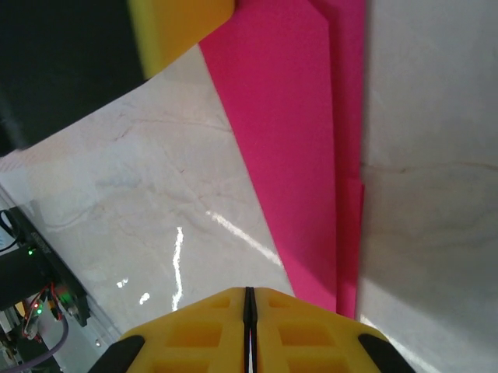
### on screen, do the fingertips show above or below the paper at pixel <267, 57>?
Below.

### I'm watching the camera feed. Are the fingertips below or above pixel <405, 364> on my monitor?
Above.

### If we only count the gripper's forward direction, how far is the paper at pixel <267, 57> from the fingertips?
About 1.3 in.

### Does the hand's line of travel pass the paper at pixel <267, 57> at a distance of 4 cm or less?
no

